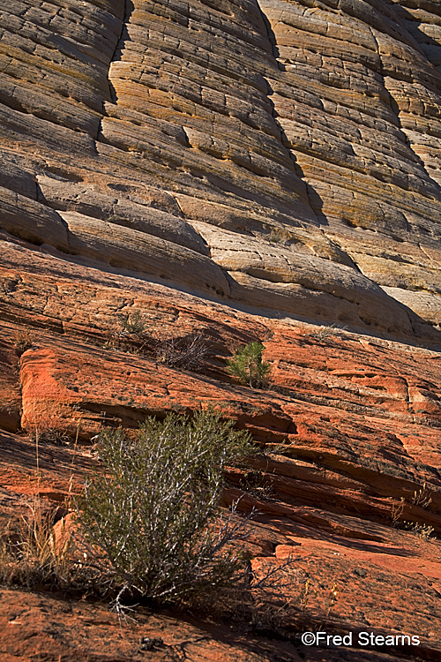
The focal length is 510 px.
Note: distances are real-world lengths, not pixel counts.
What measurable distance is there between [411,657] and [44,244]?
11.0 meters

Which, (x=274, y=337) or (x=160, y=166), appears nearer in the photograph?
(x=274, y=337)

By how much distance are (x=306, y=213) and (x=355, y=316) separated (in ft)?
21.0

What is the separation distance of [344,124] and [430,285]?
11.4m

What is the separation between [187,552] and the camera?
11.6 ft

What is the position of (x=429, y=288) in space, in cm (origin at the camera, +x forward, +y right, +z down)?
(2009, 829, -170)

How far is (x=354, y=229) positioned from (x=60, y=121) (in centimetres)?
1272

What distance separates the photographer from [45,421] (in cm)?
535

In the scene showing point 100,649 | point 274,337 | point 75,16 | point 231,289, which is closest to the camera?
point 100,649

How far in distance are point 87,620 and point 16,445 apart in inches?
90.9

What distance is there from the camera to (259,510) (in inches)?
218

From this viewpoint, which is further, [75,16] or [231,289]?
[75,16]

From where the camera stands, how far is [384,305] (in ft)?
58.3

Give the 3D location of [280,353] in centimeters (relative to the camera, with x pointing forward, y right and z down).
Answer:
(1086, 128, 48)

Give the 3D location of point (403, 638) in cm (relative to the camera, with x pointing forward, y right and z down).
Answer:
(384, 139, 233)

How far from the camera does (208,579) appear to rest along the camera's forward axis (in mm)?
3316

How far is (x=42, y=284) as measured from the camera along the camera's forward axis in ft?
28.7

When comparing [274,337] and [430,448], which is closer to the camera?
[430,448]

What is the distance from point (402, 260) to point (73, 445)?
19.0 m

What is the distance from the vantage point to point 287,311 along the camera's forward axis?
615 inches

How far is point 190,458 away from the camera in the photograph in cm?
393

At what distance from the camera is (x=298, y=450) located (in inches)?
267

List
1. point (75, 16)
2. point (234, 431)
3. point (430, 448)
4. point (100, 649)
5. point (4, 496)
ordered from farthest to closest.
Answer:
point (75, 16) → point (430, 448) → point (234, 431) → point (4, 496) → point (100, 649)
